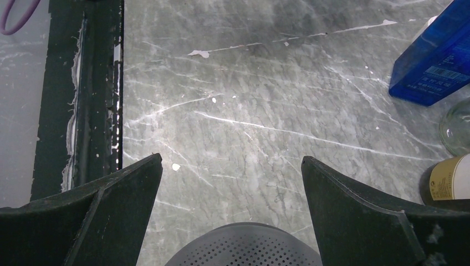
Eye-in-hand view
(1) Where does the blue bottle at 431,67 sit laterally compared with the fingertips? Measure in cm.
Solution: 21.8 cm right
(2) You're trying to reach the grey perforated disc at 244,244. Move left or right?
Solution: Right
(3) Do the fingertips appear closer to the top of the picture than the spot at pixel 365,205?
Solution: Yes
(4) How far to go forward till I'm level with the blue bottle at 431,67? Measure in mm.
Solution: 143 mm
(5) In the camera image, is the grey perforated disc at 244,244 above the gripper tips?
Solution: No
